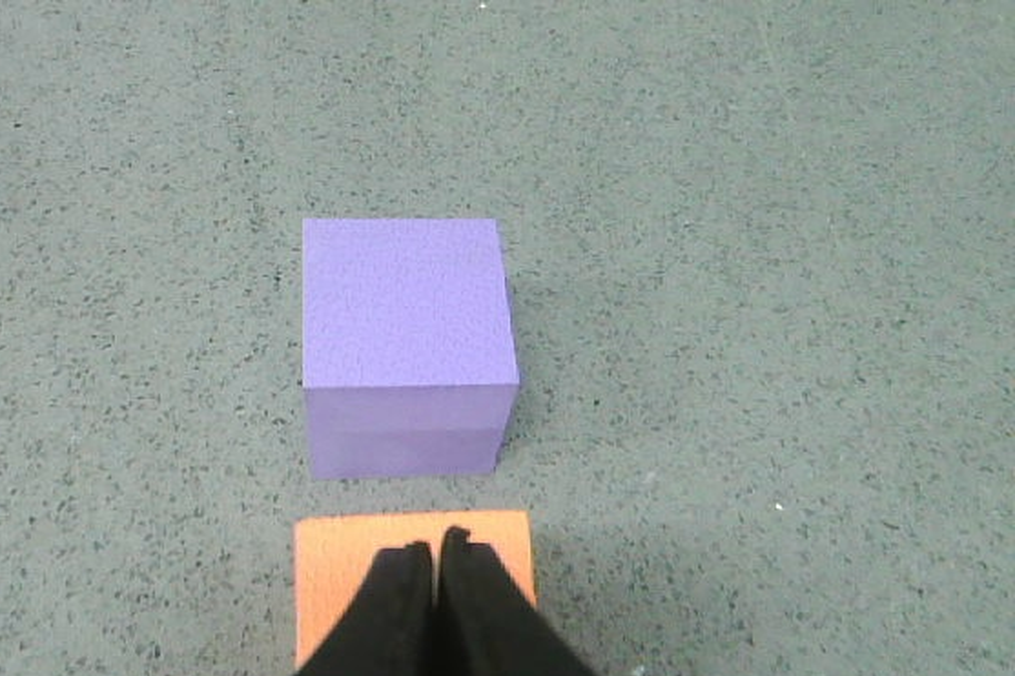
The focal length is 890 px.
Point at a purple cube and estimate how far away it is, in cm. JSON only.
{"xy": [409, 359], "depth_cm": 25.0}
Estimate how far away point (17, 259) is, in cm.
33.2
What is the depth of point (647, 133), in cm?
38.8
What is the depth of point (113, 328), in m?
0.319
